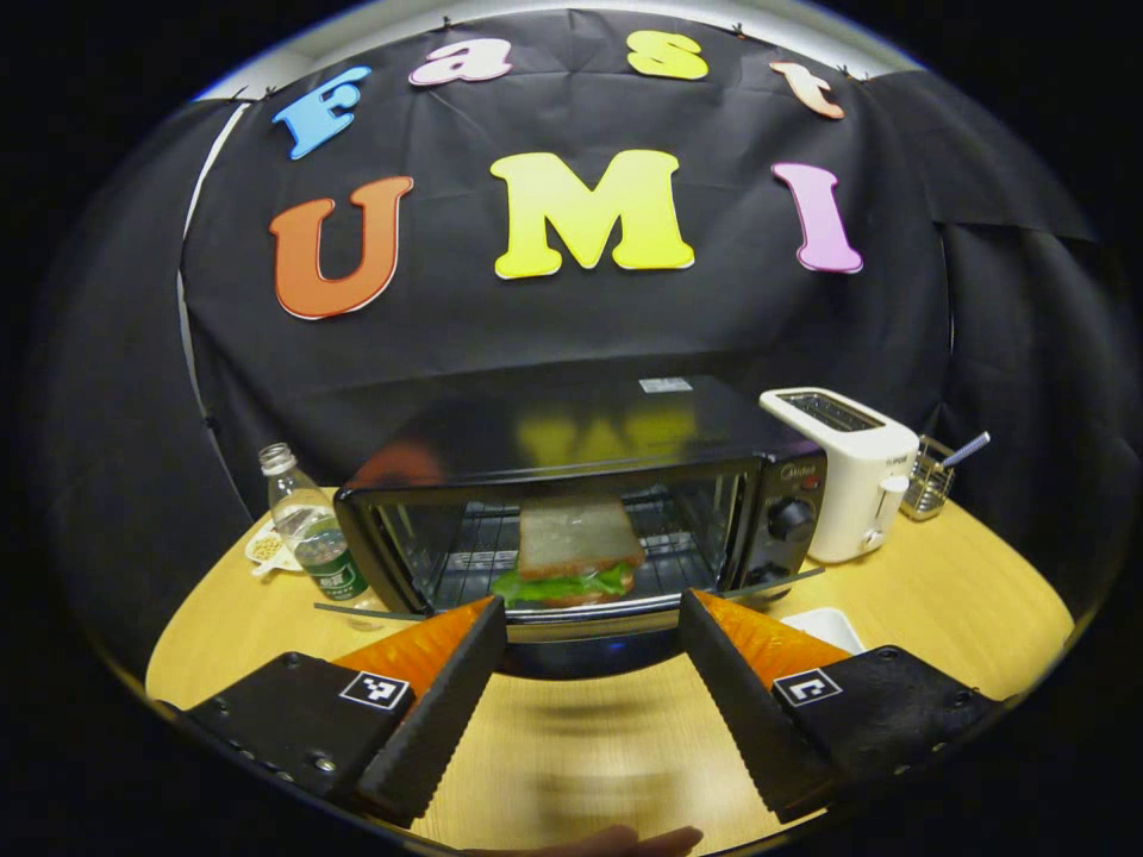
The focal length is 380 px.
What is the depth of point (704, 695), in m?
0.21
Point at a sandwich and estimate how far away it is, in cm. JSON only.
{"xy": [581, 555], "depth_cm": 26.0}
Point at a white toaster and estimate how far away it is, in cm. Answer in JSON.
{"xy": [867, 442], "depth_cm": 27.7}
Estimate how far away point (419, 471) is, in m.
0.21
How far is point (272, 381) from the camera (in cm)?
52.1
